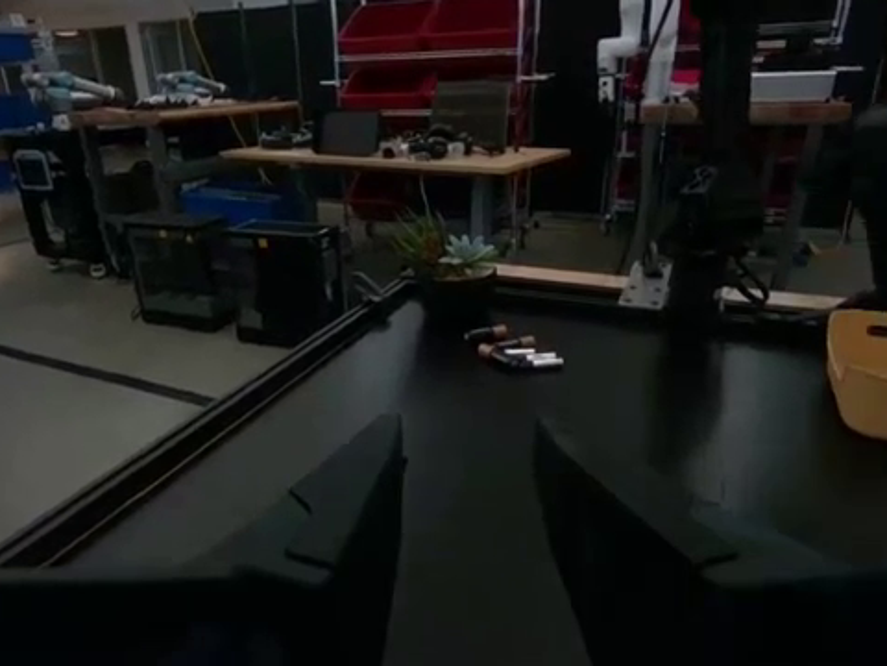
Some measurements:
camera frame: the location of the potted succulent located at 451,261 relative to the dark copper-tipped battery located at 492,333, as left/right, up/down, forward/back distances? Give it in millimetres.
45 to the left; 82 up; 8 forward

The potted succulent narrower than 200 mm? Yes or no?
yes

